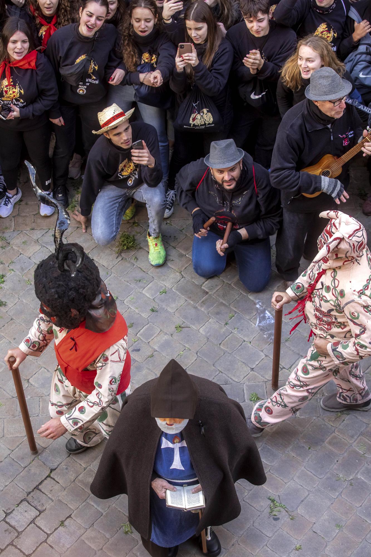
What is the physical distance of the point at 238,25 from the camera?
5395 mm

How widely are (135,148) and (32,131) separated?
48.1 inches

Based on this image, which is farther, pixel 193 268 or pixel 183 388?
pixel 193 268

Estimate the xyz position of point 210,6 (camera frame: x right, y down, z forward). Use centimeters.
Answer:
(24, -258, 555)

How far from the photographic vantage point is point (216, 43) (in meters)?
5.23

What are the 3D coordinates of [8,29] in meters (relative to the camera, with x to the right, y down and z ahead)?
(-1.54, -2.16, 5.09)

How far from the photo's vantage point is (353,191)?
6.26 m

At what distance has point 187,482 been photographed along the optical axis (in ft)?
11.3

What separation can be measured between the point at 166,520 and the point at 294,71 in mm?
3528

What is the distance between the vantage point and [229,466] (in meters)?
3.49

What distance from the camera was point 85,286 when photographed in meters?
3.20

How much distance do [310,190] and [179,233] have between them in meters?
1.73

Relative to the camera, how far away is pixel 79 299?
10.5 ft

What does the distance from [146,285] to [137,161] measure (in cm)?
118

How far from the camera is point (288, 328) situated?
5195 mm

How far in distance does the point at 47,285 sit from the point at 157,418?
939 millimetres

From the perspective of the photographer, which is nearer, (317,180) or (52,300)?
(52,300)

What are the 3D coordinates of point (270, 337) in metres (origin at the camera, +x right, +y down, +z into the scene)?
(0.74, 0.51, 5.14)

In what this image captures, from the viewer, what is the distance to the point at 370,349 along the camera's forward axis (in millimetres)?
3512

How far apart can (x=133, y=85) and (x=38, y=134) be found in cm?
104

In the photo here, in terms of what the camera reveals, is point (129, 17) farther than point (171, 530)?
Yes

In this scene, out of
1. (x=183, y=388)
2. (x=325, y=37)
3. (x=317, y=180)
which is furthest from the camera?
(x=325, y=37)

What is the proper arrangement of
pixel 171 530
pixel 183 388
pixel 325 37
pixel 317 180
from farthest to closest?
pixel 325 37, pixel 317 180, pixel 171 530, pixel 183 388
